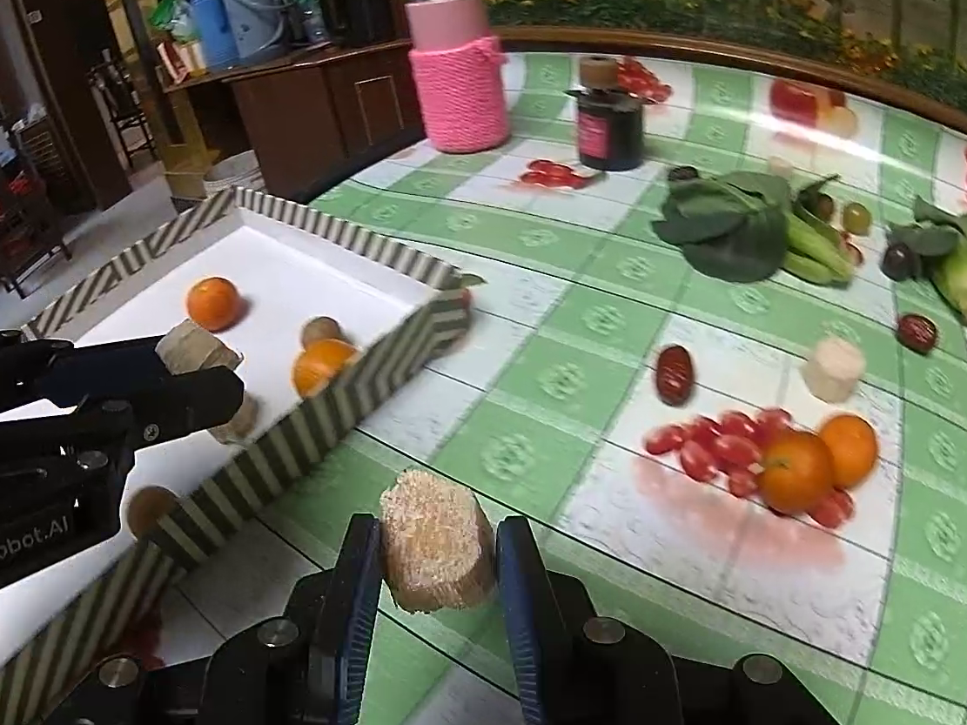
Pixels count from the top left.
Input: If you counted objects on each side of the photo's vertical midline, which side's count, left or right, would include the small orange at [215, 302]?
Output: left
Input: Which direction, left or right, would the beige cut chunk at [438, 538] need to go to end up on the other side of the small orange at [215, 302] as seen by the camera?
Output: left
Input: If the two objects switched spots, which would shift right in the camera's view, the beige cut chunk or the dark jar?
Output: the beige cut chunk
Input: Which of the beige cut chunk or the small orange at [215, 302] would a ball rolled straight from the camera at constant speed take longer to hit, if aimed at each in turn?
Output: the small orange
Input: Looking from the bottom of the picture upward, is the small orange at [215, 302] seen later than the dark jar?
Output: no
Input: Which of the dark jar or the small orange at [215, 302] survives longer if the picture is cropped upward from its bottom?
Output: the dark jar
